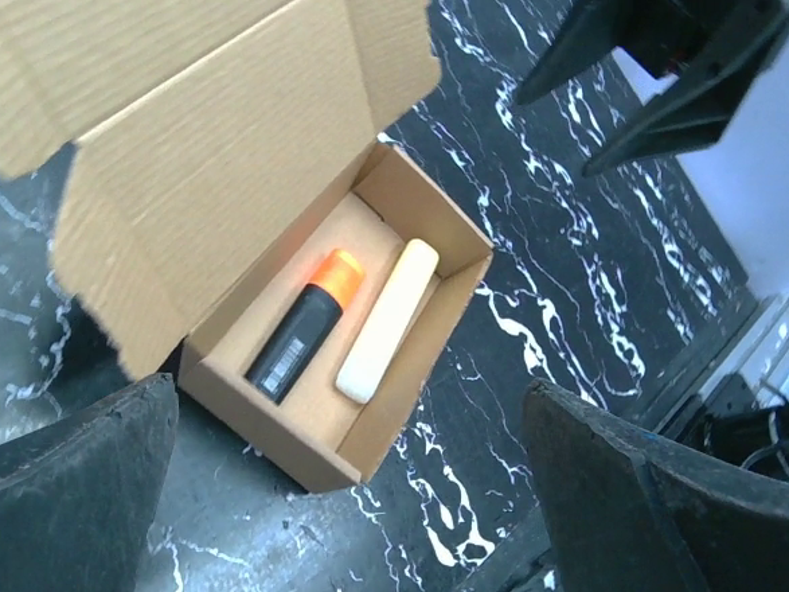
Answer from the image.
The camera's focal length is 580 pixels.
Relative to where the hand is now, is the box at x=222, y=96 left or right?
left

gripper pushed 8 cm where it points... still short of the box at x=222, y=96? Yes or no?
yes

